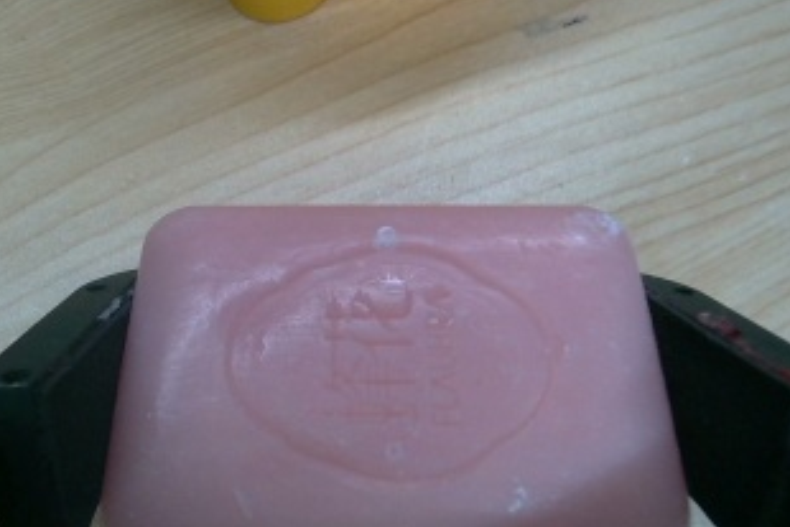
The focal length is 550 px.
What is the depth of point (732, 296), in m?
0.113
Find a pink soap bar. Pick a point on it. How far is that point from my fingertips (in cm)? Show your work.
Where the fingertips would meet: at (374, 299), depth ~ 11.2 cm
Pink soap bar: at (393, 406), depth ~ 7.0 cm
Forward = object depth - fingertip depth = 7.0 - 11.2 = -4.2 cm
Right of the fingertips ~ -0.1 cm
Down from the fingertips ~ 1.1 cm
Total distance = sqrt(forward**2 + right**2 + down**2) = sqrt((-4.2)**2 + (-0.1)**2 + 1.1**2) = 4.3 cm
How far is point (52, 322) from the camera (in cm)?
7.6
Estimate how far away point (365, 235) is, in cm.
7.8
